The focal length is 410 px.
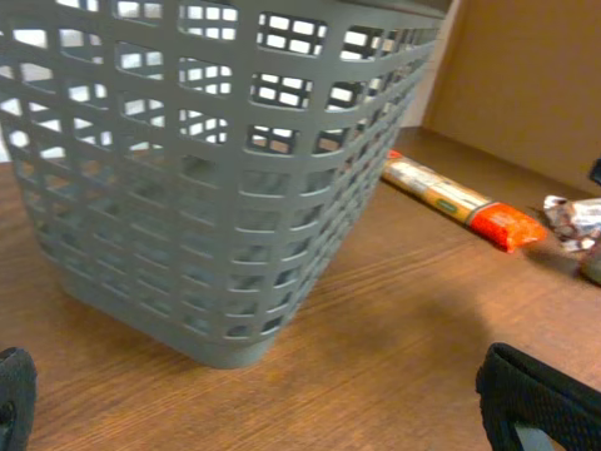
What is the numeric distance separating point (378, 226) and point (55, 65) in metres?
0.431

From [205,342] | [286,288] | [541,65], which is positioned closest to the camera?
[286,288]

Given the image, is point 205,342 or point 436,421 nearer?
point 205,342

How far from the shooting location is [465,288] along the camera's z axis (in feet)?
1.509

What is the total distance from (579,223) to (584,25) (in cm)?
45.5

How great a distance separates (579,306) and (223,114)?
482 millimetres

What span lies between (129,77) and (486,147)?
97.8 centimetres

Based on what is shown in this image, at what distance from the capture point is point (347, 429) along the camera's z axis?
281 millimetres

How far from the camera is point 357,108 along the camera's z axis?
0.632 feet

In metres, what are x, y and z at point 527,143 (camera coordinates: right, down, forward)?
(0.503, -0.182, 0.931)

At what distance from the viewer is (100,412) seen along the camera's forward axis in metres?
0.252

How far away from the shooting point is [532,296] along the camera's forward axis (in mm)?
476

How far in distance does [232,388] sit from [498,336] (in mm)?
264

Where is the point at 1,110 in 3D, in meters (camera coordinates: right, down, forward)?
(-0.183, -0.070, 0.235)

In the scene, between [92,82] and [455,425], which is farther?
[455,425]

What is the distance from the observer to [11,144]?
25.0 cm

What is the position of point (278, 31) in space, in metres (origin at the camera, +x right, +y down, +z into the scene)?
(-0.029, -0.254, 0.531)

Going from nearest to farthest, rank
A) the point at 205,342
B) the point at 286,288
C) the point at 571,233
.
1. the point at 286,288
2. the point at 205,342
3. the point at 571,233

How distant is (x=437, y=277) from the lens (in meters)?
0.469

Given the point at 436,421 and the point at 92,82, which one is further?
the point at 436,421

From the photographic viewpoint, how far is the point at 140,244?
24.9 centimetres

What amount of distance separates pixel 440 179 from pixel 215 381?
50.4 centimetres

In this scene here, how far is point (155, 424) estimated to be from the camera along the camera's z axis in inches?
9.97
